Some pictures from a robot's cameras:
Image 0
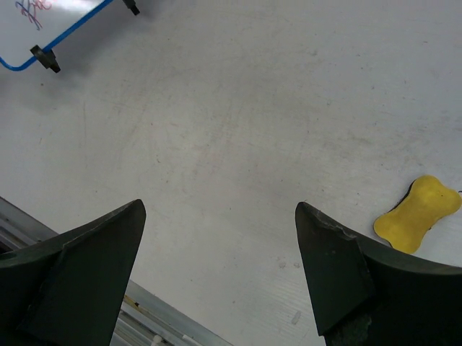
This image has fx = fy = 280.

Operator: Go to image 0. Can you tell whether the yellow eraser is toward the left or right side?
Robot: Right.
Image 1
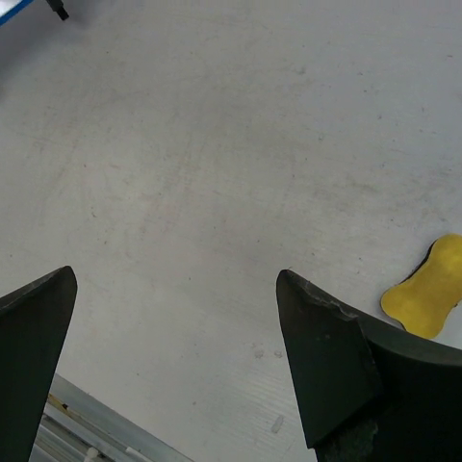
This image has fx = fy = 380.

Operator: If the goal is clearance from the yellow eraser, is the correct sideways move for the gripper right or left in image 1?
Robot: Left.
